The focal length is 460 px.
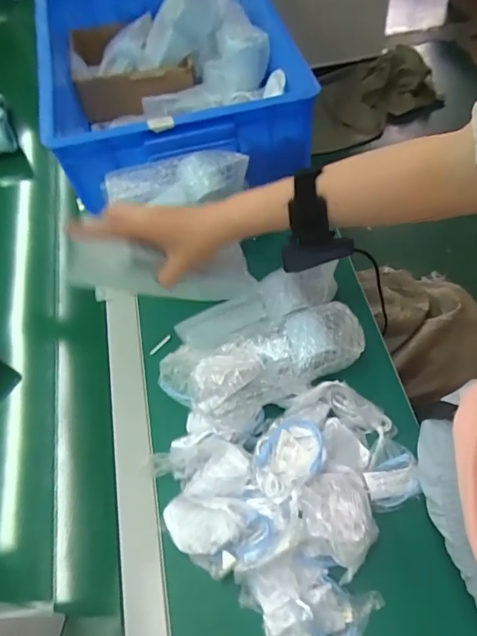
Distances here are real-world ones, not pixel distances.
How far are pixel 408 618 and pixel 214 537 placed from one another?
0.20 m

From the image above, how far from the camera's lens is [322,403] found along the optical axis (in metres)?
0.51

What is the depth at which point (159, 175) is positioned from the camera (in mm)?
580

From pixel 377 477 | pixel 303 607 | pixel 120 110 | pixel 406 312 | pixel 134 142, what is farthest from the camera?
pixel 406 312

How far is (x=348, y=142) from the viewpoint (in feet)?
6.12

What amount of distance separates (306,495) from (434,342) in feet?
3.12

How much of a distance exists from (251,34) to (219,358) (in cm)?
50.2

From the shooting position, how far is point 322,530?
1.307ft

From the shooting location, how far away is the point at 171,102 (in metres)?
0.75

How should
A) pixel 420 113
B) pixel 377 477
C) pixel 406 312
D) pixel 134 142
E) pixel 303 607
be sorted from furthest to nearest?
pixel 420 113 → pixel 406 312 → pixel 134 142 → pixel 377 477 → pixel 303 607

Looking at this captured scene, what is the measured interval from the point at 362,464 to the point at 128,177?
433mm

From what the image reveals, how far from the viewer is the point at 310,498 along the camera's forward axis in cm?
41.3

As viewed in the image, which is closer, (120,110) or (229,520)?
(229,520)

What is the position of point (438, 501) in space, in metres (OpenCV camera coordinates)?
(0.185, 0.170, 0.407)

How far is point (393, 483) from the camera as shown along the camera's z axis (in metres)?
0.46

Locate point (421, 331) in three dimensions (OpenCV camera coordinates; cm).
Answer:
(49.9, 3.7, 122.0)

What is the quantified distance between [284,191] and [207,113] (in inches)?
8.22

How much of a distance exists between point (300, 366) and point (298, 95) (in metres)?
0.34

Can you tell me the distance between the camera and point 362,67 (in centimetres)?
208.7

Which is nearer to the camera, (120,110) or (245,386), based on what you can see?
(245,386)

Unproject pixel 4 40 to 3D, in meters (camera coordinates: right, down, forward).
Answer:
(-0.535, -0.639, 1.150)

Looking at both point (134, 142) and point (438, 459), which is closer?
point (438, 459)

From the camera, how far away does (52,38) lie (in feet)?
2.21
